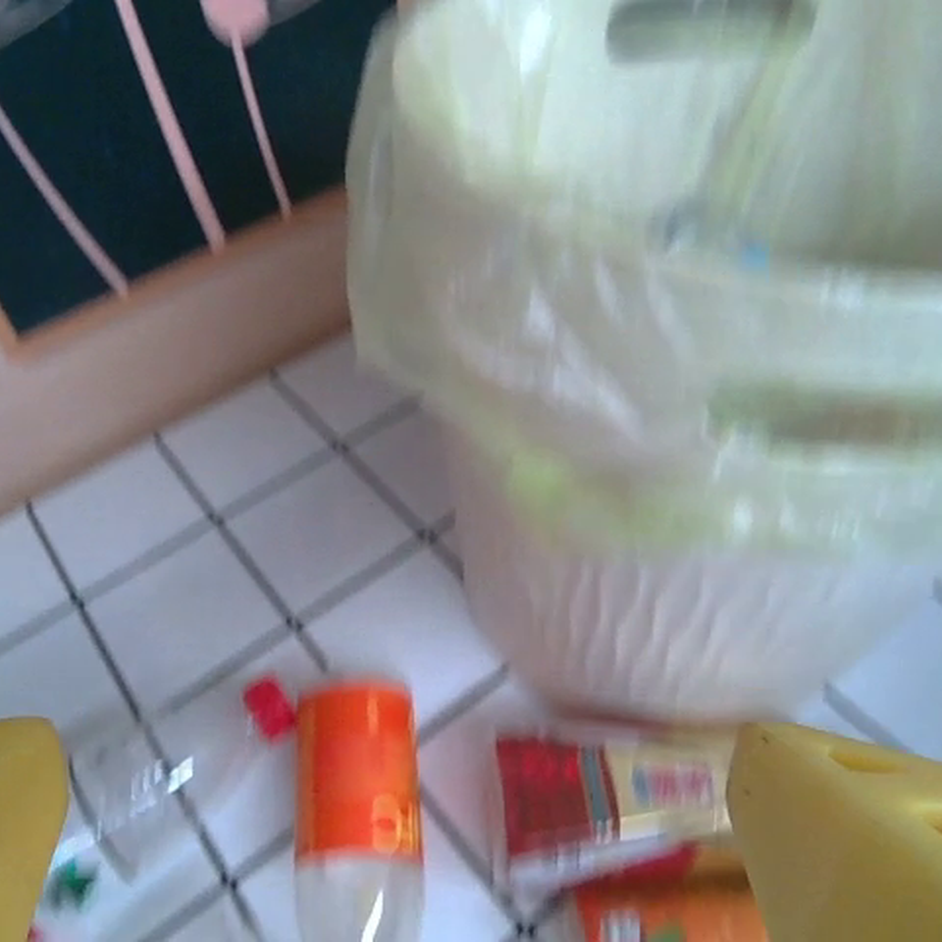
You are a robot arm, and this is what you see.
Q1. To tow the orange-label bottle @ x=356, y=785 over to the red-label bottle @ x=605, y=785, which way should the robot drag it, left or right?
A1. right

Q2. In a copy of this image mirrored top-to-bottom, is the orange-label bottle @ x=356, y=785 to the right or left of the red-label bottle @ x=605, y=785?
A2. left

